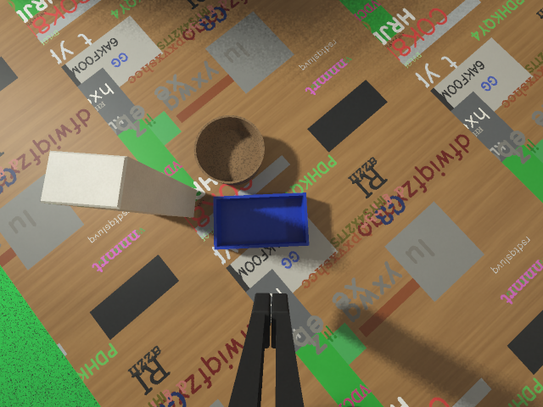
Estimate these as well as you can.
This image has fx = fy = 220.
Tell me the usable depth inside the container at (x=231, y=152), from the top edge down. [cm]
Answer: 1.6 cm.
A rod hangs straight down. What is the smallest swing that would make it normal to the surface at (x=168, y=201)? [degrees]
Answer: 90°.
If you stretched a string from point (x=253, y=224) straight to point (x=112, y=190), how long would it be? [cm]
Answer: 9.5 cm.
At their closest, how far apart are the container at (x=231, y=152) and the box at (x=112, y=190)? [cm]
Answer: 1.4 cm.
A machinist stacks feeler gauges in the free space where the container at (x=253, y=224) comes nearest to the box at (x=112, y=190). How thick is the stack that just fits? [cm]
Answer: 1.7 cm.
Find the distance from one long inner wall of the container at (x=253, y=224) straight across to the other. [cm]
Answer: 3.3 cm.
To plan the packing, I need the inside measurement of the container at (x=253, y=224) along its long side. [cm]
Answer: 6.1 cm.
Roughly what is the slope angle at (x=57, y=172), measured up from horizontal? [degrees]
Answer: 0°.
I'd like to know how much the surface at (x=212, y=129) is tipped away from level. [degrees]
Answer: 83°.
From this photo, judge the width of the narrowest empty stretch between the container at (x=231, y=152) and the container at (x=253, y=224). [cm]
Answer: 0.8 cm.
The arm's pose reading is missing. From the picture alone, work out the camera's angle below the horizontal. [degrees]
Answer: 84°.
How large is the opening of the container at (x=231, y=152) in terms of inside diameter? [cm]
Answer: 4.6 cm.
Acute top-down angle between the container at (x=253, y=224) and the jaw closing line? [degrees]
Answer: 3°.
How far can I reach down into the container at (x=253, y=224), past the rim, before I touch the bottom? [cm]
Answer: 1.4 cm.
